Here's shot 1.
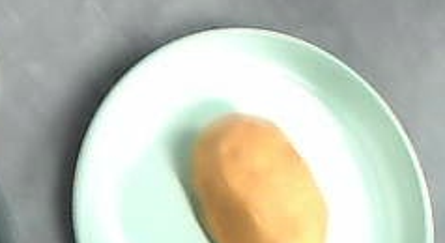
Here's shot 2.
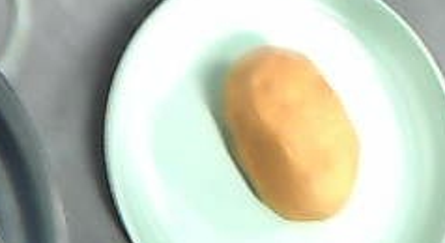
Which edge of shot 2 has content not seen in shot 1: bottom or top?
bottom
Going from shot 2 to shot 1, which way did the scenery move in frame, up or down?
down
